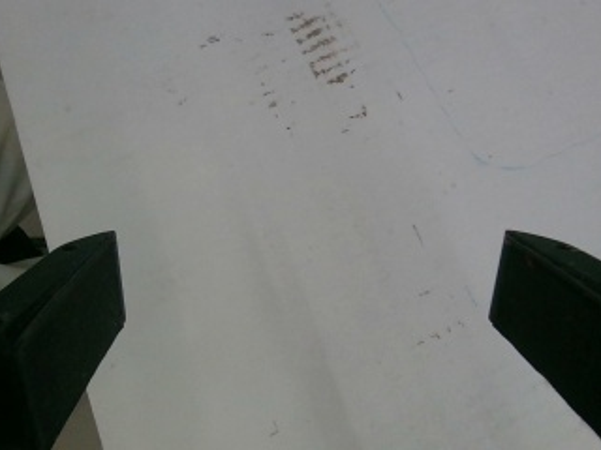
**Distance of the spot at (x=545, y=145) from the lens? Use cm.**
30.9 cm.

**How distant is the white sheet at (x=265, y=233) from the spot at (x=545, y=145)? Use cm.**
21.3 cm.

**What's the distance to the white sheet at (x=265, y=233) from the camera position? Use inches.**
10.9 in.

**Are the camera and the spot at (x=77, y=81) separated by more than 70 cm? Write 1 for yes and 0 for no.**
0

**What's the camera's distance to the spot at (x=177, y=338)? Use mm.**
256 mm.

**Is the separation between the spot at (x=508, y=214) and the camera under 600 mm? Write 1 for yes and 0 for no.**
1

